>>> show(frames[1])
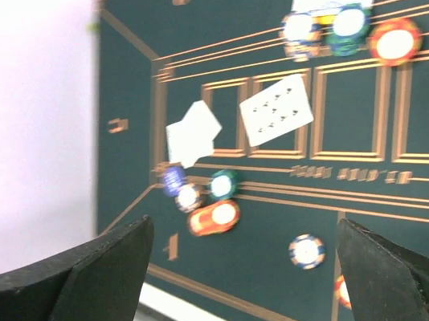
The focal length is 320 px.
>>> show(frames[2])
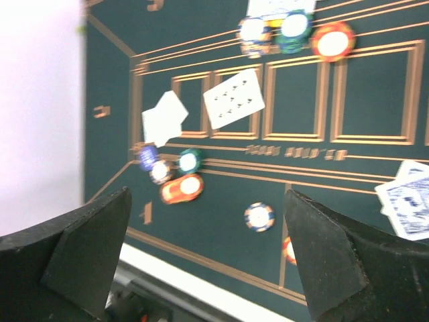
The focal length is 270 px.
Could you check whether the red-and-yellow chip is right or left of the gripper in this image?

right

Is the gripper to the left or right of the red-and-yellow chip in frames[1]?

left

